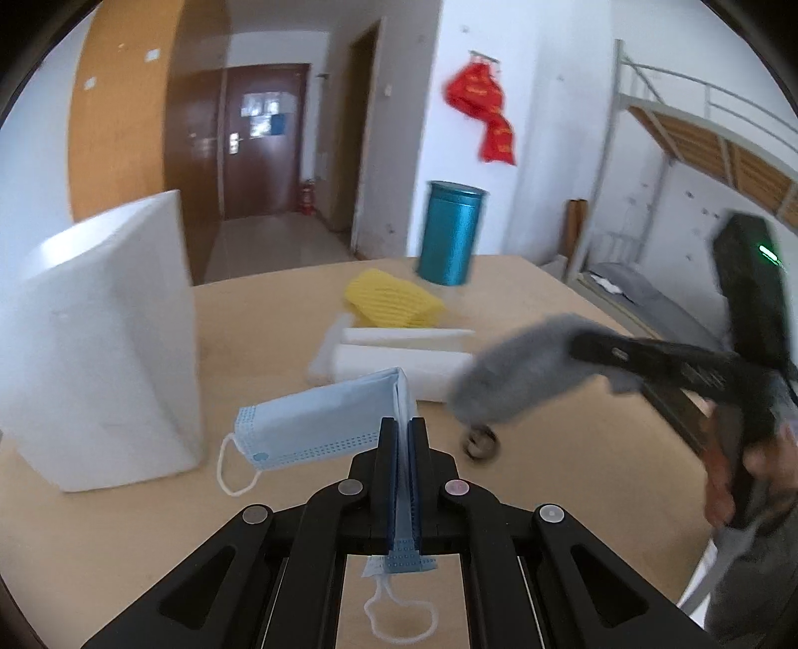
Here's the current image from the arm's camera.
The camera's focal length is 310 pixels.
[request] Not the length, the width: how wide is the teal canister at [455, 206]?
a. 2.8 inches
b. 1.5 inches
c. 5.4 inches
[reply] a
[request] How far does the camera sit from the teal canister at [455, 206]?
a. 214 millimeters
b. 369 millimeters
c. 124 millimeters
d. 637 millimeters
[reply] b
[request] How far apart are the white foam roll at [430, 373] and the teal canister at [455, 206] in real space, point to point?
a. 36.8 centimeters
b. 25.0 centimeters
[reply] b
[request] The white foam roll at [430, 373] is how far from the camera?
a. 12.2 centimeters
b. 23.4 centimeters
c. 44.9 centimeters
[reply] b
